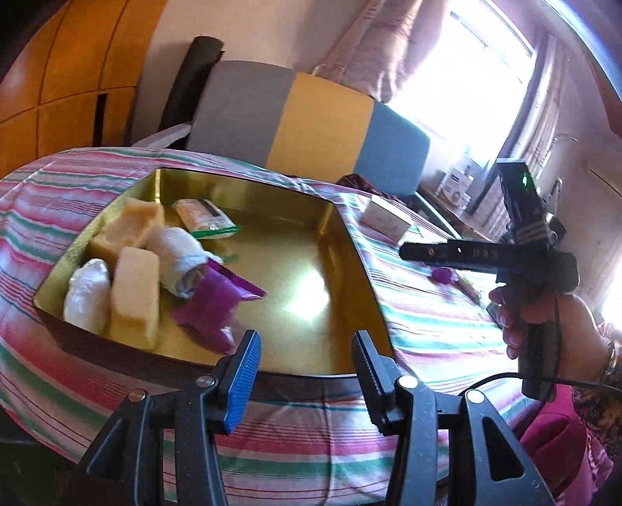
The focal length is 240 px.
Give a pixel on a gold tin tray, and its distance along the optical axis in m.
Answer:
[352, 249], 0.267 m

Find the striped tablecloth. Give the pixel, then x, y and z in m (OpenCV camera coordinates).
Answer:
(420, 323), at (0.153, 0.069, 0.288)

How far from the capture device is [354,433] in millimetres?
156

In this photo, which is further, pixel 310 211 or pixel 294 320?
pixel 310 211

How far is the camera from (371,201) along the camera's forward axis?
45.0 cm

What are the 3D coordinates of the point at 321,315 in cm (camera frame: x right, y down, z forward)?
(1.6, 4.5, 24.4)

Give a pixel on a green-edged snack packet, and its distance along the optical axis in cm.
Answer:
(204, 219), 24.8 cm

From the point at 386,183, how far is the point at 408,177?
5.48 inches

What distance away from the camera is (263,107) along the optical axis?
0.822 m

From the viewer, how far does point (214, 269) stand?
0.184 m

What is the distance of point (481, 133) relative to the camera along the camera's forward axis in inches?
46.91

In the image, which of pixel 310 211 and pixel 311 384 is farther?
pixel 310 211

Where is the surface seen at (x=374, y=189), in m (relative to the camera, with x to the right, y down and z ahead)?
(0.245, -0.295, 0.795)

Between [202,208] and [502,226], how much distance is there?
2.046m

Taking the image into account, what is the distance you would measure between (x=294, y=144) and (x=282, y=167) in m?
0.114

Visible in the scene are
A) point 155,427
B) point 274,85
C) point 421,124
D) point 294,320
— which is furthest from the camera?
point 421,124

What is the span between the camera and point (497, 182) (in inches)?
49.73

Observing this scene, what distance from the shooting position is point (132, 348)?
10.3cm

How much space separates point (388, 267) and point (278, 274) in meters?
0.195

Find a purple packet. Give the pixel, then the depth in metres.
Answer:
(216,308), 0.165 metres

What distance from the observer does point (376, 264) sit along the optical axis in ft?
1.163
